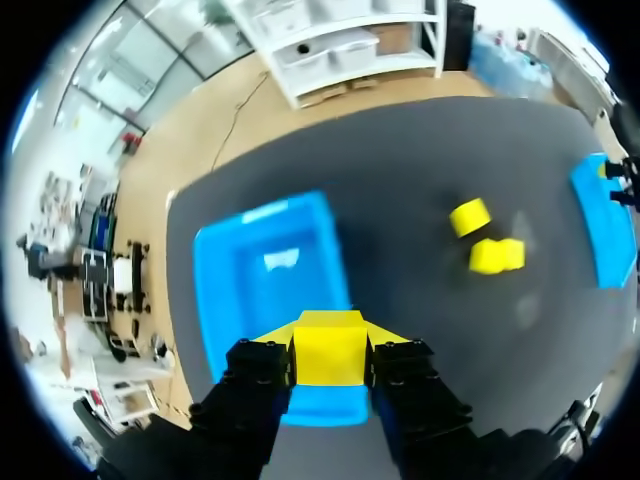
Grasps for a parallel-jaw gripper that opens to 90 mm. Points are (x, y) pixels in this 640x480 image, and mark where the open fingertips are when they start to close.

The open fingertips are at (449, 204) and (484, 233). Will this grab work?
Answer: Yes

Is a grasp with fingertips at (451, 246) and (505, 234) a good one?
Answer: No

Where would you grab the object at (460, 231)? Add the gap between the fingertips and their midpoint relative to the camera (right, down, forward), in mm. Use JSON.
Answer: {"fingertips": [[438, 224], [492, 216]], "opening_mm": 81, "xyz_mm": [165, -29, 213]}

